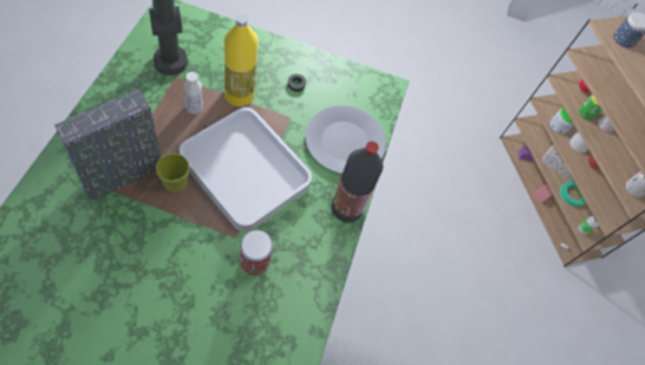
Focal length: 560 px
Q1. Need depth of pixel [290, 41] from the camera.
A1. about 176 centimetres

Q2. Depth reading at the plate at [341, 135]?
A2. about 161 centimetres

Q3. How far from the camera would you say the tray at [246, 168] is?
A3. about 151 centimetres

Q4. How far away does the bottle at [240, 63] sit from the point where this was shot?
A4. about 144 centimetres

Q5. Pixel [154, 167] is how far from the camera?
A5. about 145 centimetres

